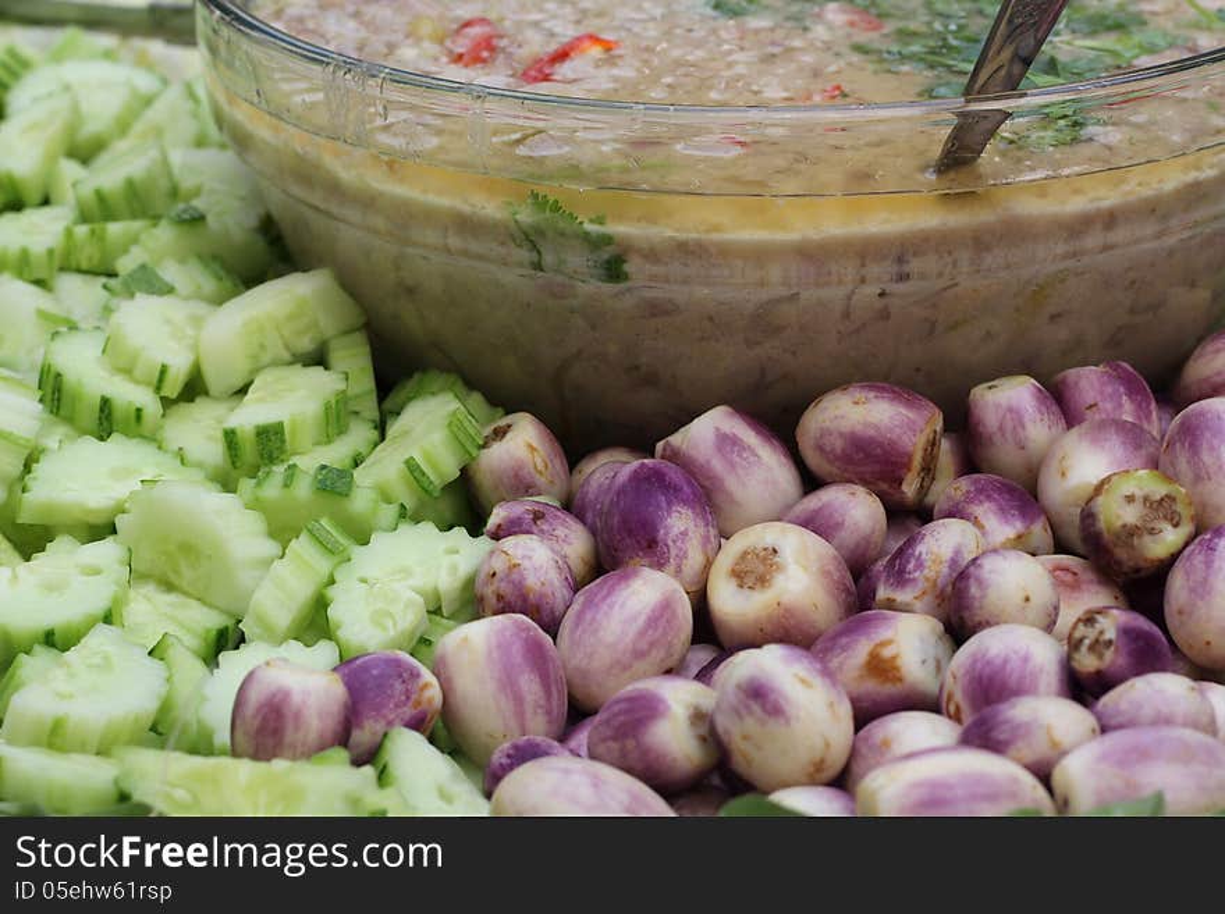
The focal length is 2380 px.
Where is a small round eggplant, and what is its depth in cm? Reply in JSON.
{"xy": [951, 786], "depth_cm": 49.4}
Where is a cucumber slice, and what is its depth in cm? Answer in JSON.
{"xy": [248, 785], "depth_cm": 51.4}
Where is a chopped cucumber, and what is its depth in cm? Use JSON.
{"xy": [93, 480], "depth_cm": 62.1}
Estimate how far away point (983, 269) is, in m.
0.620
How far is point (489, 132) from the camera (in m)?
0.618
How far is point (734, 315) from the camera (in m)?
0.627
